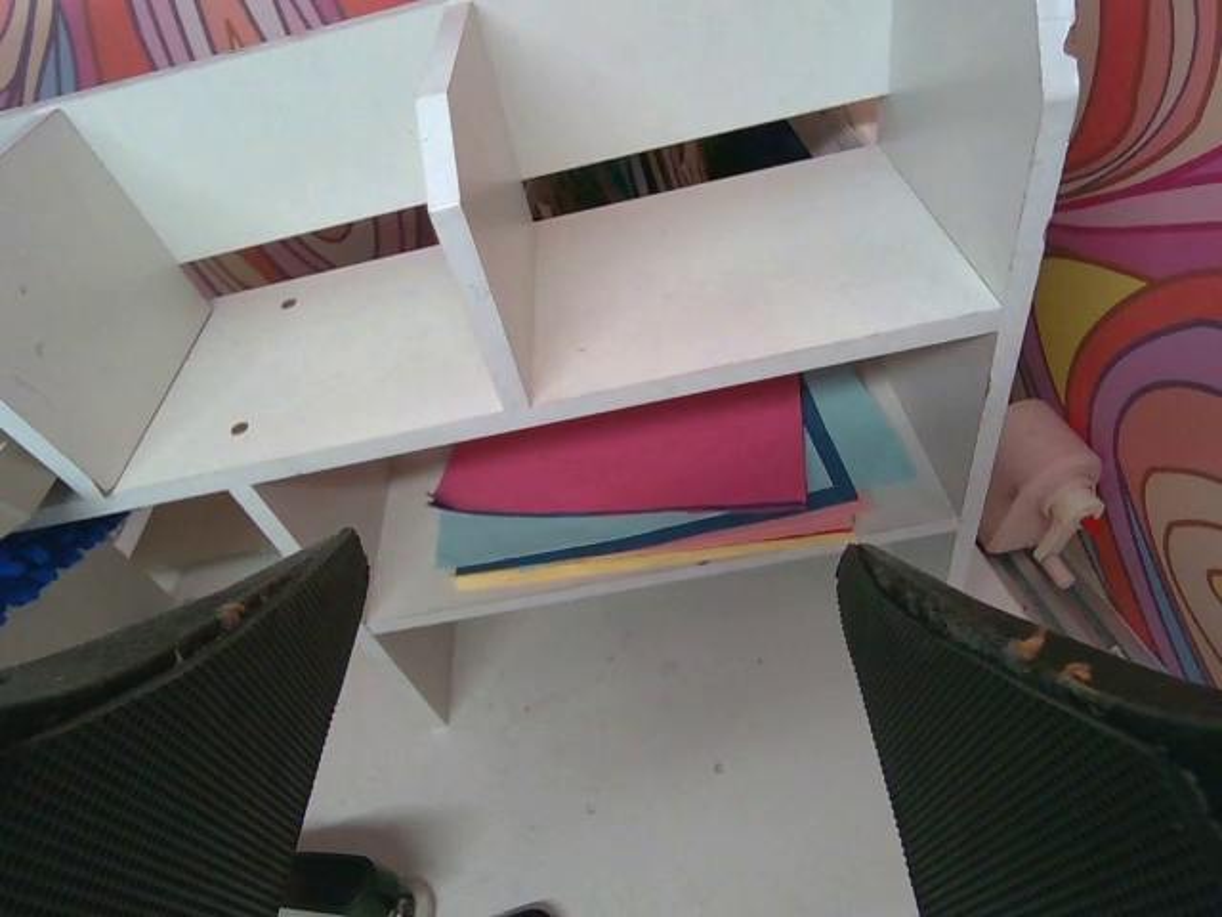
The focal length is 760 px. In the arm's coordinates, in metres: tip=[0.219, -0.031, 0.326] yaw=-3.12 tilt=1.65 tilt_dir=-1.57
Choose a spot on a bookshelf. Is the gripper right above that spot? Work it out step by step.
Bookshelf: pixel (302, 405)
Spot straight below the gripper: below the picture
Error right in the picture ≈ -0.153 m
Error up in the picture ≈ 0.159 m
Picture right, in the arm's axes = (cos(yaw), sin(yaw)) = (cos(-3.12), sin(-3.12)) = (-1.000, -0.022)
Picture up, in the arm's axes = (-sin(yaw), cos(yaw)) = (0.022, -1.000)
Move = error right × picture right + error up × picture up = -0.153 × (-1.000, -0.022) + 0.159 × (0.022, -1.000) = (0.156, -0.156) m
Target = tip + move = (0.219, -0.031) + (0.156, -0.156) = (0.375, -0.187) m
Length of the move = √(0.156² + (-0.156)²) = 0.221 m
Lined up (within 0.02 m)? 0.221 ≥ 0.02, so no
